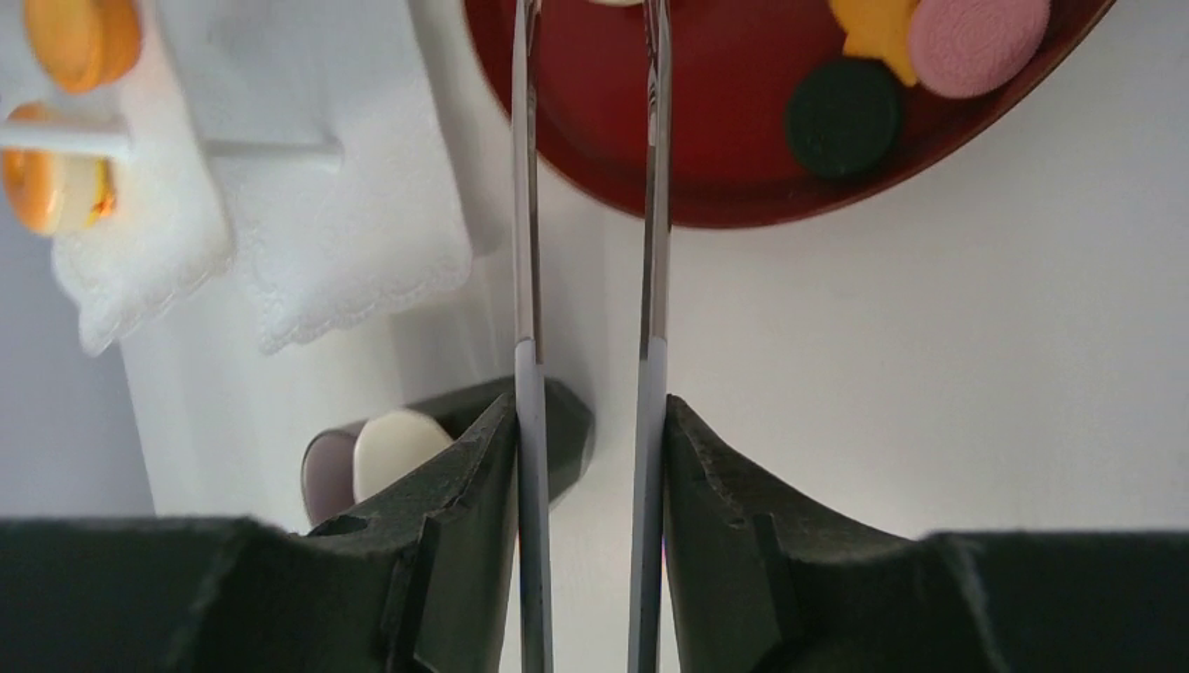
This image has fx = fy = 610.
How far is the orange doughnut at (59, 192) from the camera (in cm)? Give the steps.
Real size: about 4.2 cm
Edges: (57, 154), (57, 232)
Size in the image = 232 - 154 = 78 px
Depth = focal length * real size / size in the image = 610 * 4.2 / 78 = 32.8 cm
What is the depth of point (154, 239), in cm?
32.3
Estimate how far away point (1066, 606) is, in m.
0.032
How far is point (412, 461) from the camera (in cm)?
27.0
